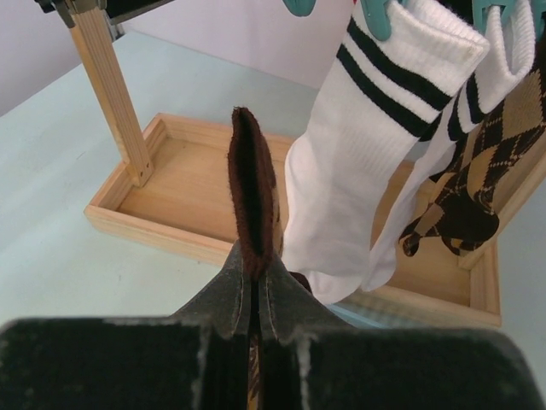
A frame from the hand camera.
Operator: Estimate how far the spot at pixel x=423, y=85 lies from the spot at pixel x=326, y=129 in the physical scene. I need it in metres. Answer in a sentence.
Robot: That's roughly 0.083 m.
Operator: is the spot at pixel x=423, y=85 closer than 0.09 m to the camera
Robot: no
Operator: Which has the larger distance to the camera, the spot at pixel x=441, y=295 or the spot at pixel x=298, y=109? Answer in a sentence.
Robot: The spot at pixel x=298, y=109 lies farther out.
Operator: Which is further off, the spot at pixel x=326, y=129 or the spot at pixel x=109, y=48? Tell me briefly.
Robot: Probably the spot at pixel x=109, y=48.
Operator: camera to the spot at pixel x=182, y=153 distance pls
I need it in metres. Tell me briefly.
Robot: Approximately 0.666 m.
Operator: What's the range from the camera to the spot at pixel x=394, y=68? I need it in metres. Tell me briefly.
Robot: 0.182 m from the camera.
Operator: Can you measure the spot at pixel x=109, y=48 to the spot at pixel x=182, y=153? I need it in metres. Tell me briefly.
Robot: Somewhere around 0.235 m.
